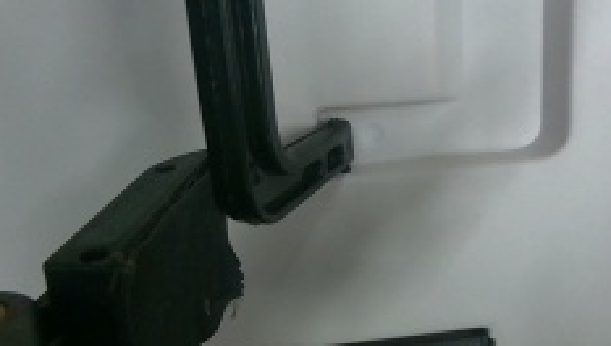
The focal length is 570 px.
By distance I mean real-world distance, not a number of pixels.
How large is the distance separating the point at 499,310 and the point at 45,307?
0.349ft

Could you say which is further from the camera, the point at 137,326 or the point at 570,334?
the point at 570,334

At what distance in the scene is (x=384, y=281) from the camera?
13.9 cm

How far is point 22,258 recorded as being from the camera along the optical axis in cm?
13.7

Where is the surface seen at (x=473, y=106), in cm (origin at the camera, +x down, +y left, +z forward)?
(-1.6, -4.0, 13.0)

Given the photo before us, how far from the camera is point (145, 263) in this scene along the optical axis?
7.2 centimetres

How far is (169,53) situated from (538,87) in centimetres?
8.4

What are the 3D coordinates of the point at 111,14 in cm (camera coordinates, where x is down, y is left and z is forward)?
(-3.3, 3.9, 12.3)

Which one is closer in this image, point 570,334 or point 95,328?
point 95,328

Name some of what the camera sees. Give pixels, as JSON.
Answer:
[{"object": "black handle", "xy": [226, 51]}]

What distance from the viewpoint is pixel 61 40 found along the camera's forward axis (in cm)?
12.4

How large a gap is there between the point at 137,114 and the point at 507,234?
9.0 centimetres

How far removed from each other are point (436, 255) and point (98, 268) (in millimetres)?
90

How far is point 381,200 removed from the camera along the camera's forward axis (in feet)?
0.44

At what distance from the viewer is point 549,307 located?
0.14 metres

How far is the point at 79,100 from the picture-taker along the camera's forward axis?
128 mm

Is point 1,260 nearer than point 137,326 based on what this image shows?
No

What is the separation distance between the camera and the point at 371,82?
0.13 meters
